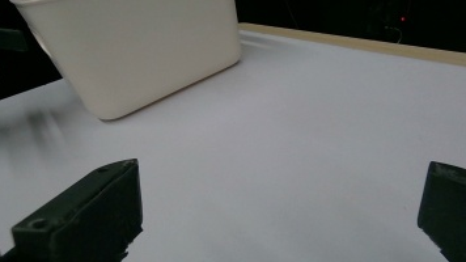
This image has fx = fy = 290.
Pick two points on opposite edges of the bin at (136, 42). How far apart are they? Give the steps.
Physical size ≈ 24.4 cm
Opposite edges: (49, 55), (240, 55)
Apparent size = 240 - 49 = 191 px
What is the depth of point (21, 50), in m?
0.349
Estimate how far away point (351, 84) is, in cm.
33.7
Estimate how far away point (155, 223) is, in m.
0.223
